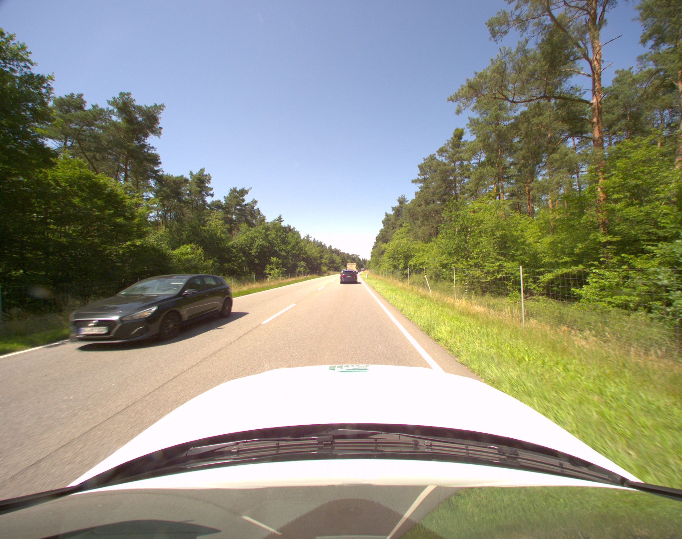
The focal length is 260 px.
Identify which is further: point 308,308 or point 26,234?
point 26,234

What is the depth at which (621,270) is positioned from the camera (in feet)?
36.8

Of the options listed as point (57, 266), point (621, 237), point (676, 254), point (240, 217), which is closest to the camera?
point (676, 254)

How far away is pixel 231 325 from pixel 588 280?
1313 cm

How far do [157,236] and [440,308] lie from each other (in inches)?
810

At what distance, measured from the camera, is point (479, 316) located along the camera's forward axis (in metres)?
7.17

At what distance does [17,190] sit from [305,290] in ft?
51.5

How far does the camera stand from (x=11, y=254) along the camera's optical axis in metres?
13.3

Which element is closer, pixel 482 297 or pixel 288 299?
pixel 288 299

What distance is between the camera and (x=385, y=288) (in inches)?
725

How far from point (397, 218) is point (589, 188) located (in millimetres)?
58057

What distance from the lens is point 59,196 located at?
43.1ft

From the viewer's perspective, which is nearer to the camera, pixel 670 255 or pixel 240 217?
pixel 670 255

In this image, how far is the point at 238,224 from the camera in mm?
54336

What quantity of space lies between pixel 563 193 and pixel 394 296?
9.33 meters

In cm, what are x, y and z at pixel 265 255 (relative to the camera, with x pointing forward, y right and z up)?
(4335, -1367, 208)

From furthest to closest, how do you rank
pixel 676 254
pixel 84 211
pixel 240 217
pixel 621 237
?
pixel 240 217 > pixel 84 211 > pixel 621 237 > pixel 676 254

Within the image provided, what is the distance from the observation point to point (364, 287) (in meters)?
20.9

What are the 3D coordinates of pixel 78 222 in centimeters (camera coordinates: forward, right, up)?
(1391, -1460, 243)

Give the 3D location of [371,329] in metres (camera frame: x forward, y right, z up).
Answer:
(6.43, 0.64, -1.53)

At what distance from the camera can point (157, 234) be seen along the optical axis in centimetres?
1932

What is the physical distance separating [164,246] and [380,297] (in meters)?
16.9

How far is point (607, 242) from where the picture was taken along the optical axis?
1237 centimetres
